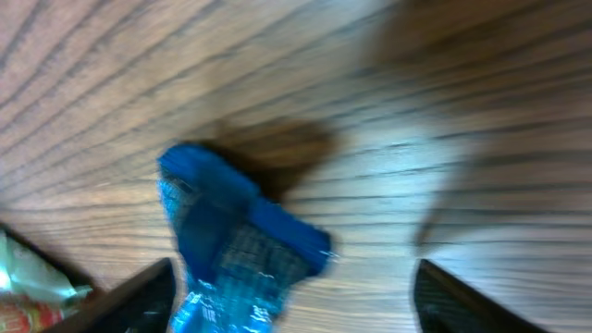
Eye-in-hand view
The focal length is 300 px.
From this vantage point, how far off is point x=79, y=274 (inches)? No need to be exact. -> ~9 inches
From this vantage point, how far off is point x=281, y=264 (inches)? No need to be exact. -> ~3 inches
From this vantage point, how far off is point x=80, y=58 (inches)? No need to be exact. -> ~4 inches
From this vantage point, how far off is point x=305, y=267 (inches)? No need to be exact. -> ~3 inches
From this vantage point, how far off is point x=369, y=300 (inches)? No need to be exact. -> ~5 inches
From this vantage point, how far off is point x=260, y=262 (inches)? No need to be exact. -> ~3 inches
